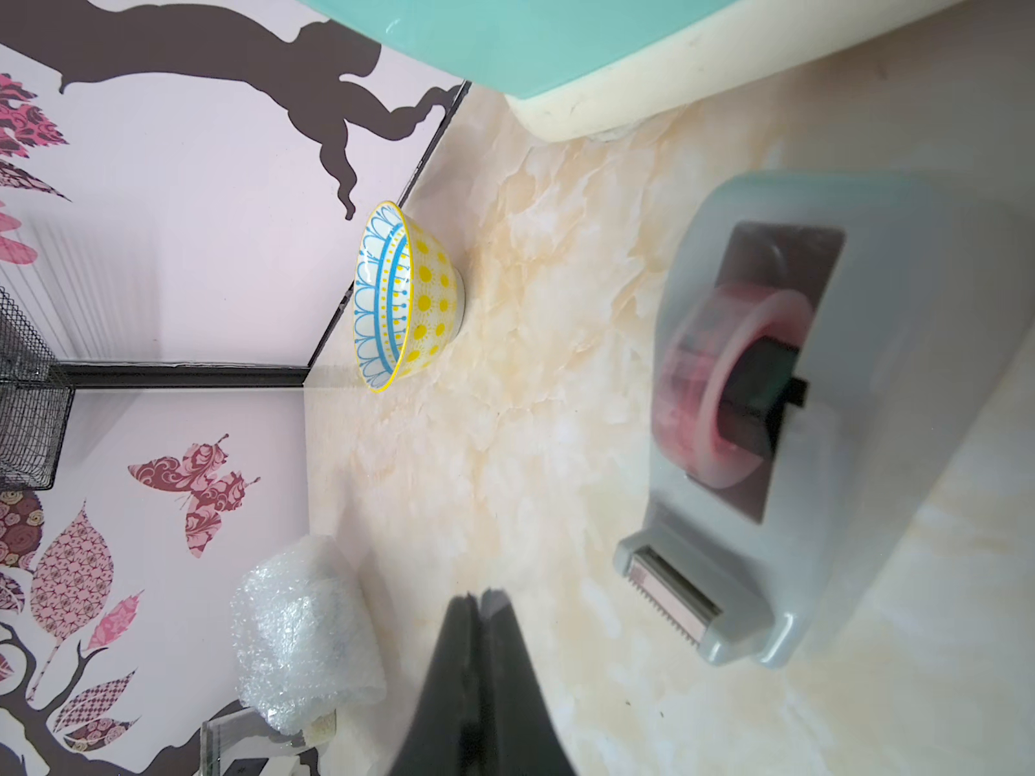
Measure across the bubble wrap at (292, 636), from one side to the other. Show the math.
True span ≈ 14.5 cm
Opposite edges: (237, 657), (366, 610)
Span in the image = √((366 - 237)² + (657 - 610)²) = 137 px
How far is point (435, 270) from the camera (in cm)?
26.7
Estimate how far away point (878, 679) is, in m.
0.115
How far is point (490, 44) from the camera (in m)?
0.150
